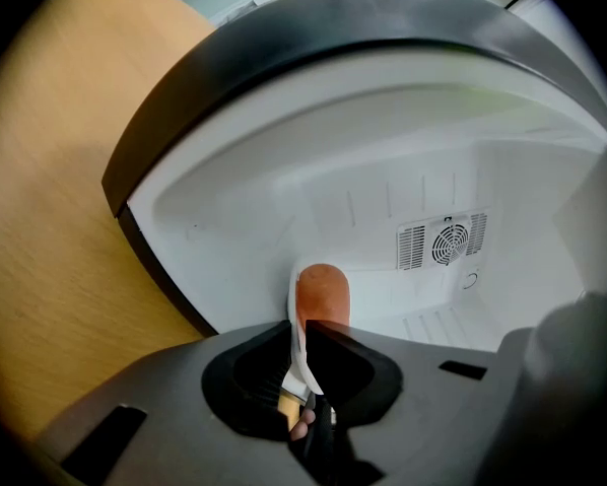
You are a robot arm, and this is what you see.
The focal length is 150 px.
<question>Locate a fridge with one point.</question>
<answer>(379,190)</answer>
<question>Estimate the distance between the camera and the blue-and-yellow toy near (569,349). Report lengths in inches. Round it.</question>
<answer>no blue-and-yellow toy visible</answer>
